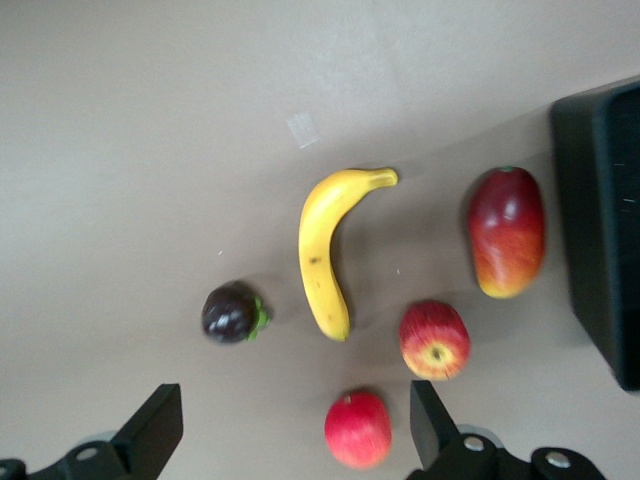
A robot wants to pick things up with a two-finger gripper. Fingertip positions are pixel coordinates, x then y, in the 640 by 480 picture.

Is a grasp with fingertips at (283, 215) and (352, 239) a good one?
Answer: Yes

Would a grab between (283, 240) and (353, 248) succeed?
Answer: Yes

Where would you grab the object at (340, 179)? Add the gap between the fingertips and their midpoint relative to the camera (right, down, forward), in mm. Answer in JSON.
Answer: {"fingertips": [[291, 237], [345, 252]], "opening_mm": 57, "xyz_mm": [-4, 1, 396]}

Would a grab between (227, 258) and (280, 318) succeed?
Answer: No

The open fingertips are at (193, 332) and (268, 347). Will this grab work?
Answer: No

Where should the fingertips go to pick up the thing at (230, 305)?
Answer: [[206, 286], [263, 339]]

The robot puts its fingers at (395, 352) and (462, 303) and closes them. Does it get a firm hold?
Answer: Yes

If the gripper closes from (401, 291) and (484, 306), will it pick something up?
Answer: No

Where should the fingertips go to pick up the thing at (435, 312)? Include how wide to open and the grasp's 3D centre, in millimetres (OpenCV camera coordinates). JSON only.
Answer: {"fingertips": [[390, 343], [477, 328]], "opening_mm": 86, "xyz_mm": [110, 92, 388]}

